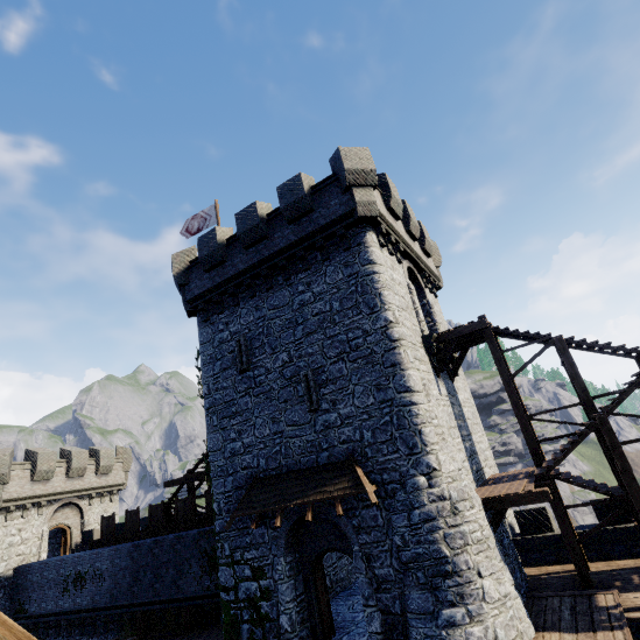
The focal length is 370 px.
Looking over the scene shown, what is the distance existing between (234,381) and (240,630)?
29.4 feet

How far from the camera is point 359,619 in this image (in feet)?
47.0

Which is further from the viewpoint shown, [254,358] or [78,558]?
[78,558]

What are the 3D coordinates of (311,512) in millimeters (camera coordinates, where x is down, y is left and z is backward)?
(6343, 245, -12534)

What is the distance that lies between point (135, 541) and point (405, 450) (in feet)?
57.1

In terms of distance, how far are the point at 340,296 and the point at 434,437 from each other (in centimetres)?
606

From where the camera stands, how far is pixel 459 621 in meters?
9.99

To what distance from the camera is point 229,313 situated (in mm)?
17669

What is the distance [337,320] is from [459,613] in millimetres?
9495

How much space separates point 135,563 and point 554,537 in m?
19.7

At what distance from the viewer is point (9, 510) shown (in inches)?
957

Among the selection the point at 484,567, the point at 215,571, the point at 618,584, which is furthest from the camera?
the point at 215,571

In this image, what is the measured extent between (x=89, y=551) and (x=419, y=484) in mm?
20146

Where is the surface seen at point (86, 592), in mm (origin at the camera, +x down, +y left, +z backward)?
(14463, 12351, -20697)

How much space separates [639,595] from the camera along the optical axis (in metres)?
11.1

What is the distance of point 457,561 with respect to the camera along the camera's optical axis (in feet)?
34.4

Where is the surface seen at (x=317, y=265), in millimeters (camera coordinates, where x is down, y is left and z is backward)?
(-2304, 70, -15452)

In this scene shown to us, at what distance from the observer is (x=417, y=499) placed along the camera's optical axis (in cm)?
1138

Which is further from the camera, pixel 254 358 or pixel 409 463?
pixel 254 358

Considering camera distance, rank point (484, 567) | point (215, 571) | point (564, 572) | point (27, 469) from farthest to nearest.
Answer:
1. point (27, 469)
2. point (215, 571)
3. point (564, 572)
4. point (484, 567)

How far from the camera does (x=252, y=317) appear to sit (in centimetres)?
1681

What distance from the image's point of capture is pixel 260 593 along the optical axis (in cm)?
1376
